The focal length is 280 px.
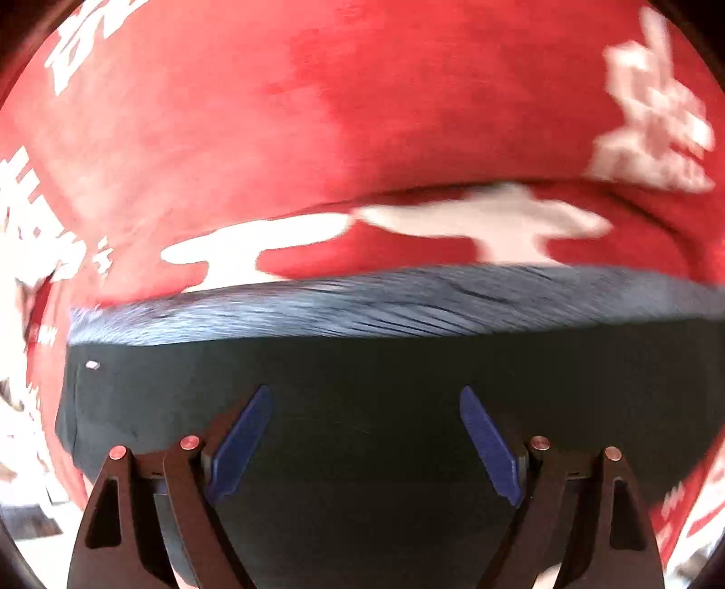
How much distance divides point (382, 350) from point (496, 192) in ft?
0.440

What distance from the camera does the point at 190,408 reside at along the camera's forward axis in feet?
0.528

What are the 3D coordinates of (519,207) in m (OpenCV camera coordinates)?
(0.107, -0.070, 0.166)

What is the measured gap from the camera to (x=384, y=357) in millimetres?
150

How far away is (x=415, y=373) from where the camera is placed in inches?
5.71

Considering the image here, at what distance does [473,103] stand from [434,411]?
6.46 inches

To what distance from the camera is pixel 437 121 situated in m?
0.121

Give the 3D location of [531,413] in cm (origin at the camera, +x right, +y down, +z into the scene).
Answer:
(9.1, 5.7, 12.6)

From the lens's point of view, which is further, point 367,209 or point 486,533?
point 367,209

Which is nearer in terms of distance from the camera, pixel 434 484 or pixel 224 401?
pixel 434 484

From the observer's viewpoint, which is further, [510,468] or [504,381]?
[504,381]

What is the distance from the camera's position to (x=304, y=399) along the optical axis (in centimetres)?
14.9

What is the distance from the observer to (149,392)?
173 mm

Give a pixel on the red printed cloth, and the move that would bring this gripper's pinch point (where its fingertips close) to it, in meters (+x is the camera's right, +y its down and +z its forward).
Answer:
(316, 113), offset (-0.026, -0.141, -0.006)

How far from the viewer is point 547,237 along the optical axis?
0.527ft

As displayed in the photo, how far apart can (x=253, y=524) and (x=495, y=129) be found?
0.900 feet

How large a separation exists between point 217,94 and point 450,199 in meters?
0.166

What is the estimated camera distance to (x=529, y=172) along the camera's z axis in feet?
0.453
